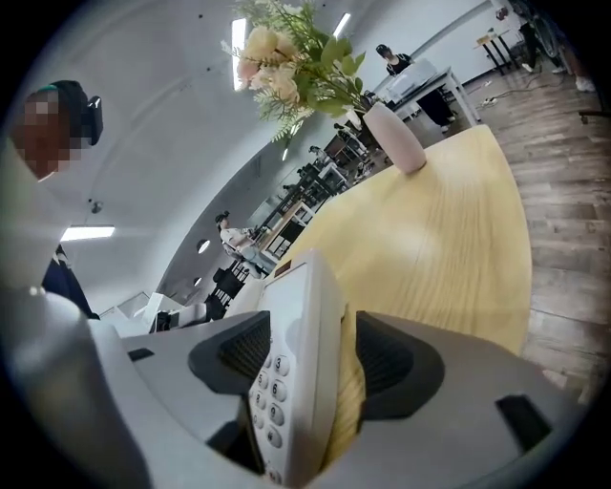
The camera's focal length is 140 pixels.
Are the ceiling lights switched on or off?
The ceiling lights are switched on.
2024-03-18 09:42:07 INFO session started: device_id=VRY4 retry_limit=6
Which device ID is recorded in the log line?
The recorded device ID is VRY4.
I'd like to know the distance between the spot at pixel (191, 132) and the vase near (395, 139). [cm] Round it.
441 cm
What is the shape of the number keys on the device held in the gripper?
The number keys are rounded ovals.
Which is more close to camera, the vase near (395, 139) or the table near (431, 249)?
the table
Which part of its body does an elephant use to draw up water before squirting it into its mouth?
Its trunk.
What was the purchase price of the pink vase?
The photo cannot show that.
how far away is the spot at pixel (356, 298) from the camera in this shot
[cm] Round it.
17 cm
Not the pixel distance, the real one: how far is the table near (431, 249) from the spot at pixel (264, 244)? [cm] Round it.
215 cm
